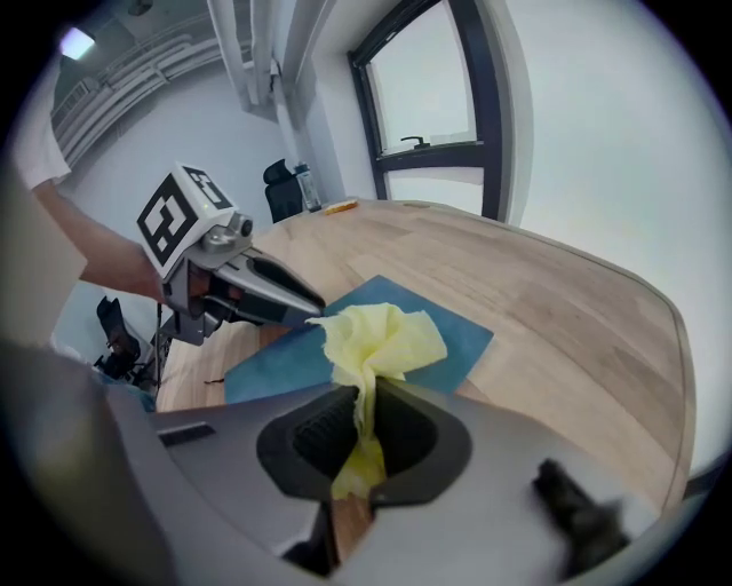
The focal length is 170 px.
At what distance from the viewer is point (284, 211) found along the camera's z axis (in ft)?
4.90

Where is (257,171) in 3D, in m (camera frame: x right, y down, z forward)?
(-1.212, -1.316, 1.450)

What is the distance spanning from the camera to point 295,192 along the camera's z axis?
1.38m

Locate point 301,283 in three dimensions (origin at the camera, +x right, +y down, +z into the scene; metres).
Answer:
(-0.079, -0.011, 0.190)

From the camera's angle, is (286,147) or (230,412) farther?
(286,147)

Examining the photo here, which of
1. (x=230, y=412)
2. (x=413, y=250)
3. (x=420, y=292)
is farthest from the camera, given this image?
(x=413, y=250)

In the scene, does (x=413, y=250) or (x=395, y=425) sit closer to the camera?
(x=395, y=425)

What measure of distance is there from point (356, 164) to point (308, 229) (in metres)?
0.89

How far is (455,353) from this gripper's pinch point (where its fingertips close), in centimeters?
6.9

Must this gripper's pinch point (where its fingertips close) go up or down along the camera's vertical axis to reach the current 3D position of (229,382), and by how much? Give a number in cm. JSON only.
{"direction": "down", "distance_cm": 3.7}

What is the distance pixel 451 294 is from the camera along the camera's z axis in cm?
17.9

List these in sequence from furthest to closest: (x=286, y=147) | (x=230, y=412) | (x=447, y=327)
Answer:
(x=286, y=147) → (x=447, y=327) → (x=230, y=412)

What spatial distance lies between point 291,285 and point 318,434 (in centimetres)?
16.3

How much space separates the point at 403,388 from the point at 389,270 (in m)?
0.17

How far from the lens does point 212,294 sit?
12.1cm

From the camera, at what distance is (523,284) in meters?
0.16

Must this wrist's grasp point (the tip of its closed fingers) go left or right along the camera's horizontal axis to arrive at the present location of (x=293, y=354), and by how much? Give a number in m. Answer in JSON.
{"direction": "left", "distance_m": 0.065}

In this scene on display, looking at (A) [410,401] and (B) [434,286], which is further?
(B) [434,286]

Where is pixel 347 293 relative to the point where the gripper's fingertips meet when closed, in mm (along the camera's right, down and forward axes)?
(-22, -52, 114)

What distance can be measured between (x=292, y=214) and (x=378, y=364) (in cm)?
176.5

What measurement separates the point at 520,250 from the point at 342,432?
32.0 centimetres

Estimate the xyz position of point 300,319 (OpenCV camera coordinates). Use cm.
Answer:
(-6.5, 2.6, 15.4)

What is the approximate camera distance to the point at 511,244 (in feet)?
0.77

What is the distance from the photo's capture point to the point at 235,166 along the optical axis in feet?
4.32

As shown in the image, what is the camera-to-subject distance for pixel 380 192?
4.042 ft

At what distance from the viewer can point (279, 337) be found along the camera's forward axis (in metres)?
0.17

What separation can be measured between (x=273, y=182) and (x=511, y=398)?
1972 millimetres
